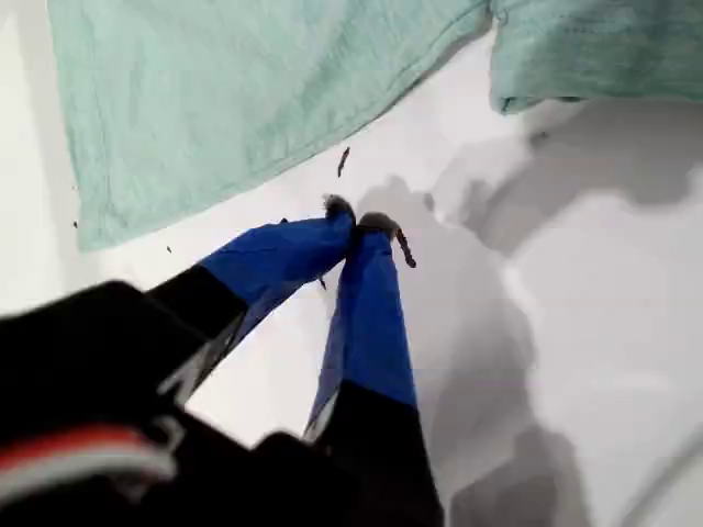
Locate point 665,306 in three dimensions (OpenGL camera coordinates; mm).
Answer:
(92, -12, -158)

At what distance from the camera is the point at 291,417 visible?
231mm

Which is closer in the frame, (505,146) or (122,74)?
(505,146)

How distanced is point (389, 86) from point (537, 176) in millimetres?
63

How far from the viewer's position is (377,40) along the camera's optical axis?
7.84 inches

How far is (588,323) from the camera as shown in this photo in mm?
171

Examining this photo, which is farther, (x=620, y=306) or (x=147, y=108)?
(x=147, y=108)

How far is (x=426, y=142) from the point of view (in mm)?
195

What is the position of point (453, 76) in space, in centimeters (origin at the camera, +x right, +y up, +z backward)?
(3.7, 6.5, -18.8)

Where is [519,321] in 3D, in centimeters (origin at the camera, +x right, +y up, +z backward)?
(5.8, -1.9, -18.2)

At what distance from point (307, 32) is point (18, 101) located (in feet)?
0.62

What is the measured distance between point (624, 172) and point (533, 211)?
0.03m

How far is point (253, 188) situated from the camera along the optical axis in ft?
0.76

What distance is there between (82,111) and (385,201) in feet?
0.57

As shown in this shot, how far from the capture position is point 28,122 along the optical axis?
299 mm

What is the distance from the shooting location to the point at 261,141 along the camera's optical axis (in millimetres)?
229

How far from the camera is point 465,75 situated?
186 mm

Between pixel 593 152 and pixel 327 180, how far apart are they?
0.10 meters

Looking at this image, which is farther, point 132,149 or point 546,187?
point 132,149

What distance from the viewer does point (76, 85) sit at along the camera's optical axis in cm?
27.8

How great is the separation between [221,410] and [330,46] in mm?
166
